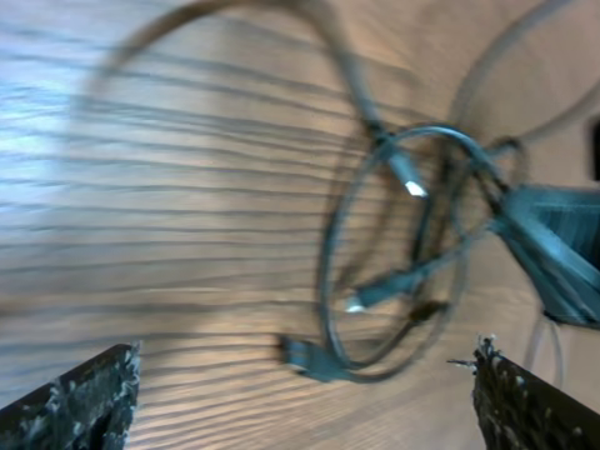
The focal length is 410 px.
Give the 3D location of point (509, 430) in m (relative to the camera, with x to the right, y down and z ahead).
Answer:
(0.042, 0.041, 0.079)

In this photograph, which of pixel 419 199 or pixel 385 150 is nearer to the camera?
pixel 385 150

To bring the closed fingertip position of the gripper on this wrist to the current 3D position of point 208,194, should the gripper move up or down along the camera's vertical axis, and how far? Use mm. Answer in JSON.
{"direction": "up", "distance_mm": 44}

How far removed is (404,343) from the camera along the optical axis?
0.262 m

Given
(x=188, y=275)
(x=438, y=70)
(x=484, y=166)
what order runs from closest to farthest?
(x=188, y=275) → (x=438, y=70) → (x=484, y=166)

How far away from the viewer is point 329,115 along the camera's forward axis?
172 millimetres

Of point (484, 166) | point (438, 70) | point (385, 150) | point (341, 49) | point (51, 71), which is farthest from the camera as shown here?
point (484, 166)

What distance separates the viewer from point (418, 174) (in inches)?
9.26

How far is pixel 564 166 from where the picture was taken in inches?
20.17

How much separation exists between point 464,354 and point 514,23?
0.275 metres

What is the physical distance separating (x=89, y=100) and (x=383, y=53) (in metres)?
0.137

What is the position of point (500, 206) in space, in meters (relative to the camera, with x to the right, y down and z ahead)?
(0.097, -0.009, 0.193)

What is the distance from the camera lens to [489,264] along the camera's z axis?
0.359m

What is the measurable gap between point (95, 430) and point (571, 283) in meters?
0.198

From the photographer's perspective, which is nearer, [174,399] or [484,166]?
[174,399]

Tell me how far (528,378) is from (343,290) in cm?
12.9

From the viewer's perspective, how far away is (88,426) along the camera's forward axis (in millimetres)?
78

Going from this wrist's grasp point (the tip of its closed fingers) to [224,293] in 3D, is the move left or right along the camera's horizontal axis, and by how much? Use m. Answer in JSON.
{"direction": "left", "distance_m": 0.029}

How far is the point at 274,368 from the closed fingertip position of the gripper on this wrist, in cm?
8.5

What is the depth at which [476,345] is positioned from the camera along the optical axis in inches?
14.67

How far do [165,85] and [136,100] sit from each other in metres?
0.010

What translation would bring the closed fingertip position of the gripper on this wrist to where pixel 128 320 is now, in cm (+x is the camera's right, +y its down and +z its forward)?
(-5.4, -0.5, 2.9)

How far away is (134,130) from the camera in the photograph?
0.378 ft

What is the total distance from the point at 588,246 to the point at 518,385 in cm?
14.8

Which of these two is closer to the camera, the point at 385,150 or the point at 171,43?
the point at 171,43

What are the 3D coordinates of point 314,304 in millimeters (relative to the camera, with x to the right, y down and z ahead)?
(7, 37, 187)

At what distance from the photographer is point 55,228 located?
0.105m
